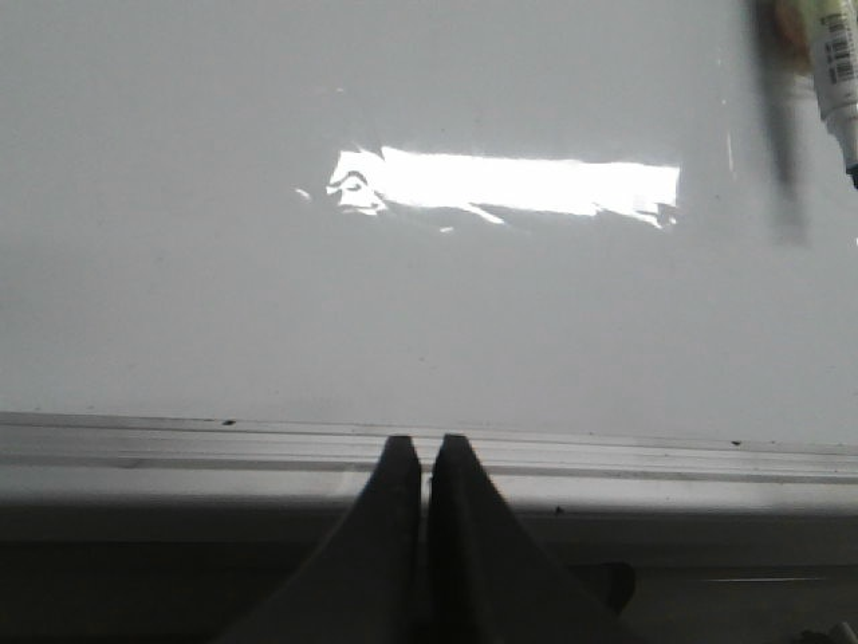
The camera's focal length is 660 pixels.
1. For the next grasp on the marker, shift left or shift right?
right
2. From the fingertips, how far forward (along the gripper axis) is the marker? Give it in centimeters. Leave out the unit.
11.0
